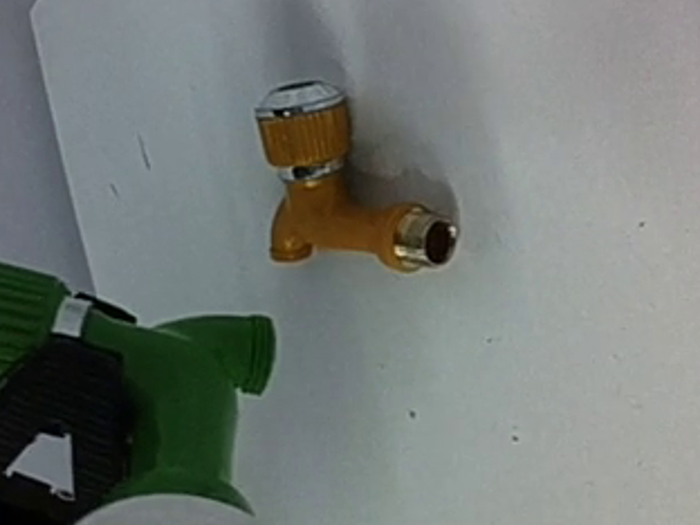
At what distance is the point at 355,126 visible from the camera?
1.093 ft

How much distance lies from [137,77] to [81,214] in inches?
6.58

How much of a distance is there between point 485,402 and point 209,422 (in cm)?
18.2

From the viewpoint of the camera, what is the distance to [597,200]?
0.250m

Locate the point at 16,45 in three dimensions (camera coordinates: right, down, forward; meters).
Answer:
(-0.296, -0.197, 0.631)

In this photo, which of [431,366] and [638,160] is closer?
[638,160]

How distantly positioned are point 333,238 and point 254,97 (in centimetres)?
10.3

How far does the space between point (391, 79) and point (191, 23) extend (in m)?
0.164

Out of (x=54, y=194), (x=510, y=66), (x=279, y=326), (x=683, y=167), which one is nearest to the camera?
(x=683, y=167)

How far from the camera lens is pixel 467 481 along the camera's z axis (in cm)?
32.3

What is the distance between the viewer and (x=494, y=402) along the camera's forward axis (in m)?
0.303

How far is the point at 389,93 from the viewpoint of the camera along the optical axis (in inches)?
12.40

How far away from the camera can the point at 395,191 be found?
32.4 cm

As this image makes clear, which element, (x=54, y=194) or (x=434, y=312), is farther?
(x=54, y=194)

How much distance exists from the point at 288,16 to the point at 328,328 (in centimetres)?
15.2

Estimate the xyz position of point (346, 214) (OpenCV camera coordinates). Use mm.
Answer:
(-1, -20, 322)

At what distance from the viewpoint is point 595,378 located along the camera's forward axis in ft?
0.865

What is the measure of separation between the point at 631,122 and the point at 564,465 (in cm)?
13.0

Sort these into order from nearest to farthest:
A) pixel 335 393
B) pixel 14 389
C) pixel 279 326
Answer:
pixel 14 389 → pixel 335 393 → pixel 279 326

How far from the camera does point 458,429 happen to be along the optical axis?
1.058ft

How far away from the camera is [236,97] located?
0.399 metres

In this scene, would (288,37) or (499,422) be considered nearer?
(499,422)

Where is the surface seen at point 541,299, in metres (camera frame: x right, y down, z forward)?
(0.070, 0.013, 0.277)
